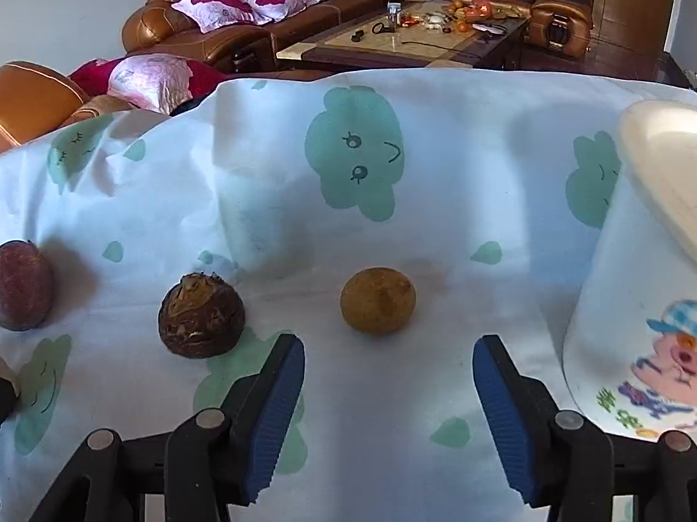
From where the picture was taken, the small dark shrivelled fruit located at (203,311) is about 141 mm away.
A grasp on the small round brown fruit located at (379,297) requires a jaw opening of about 29 mm.
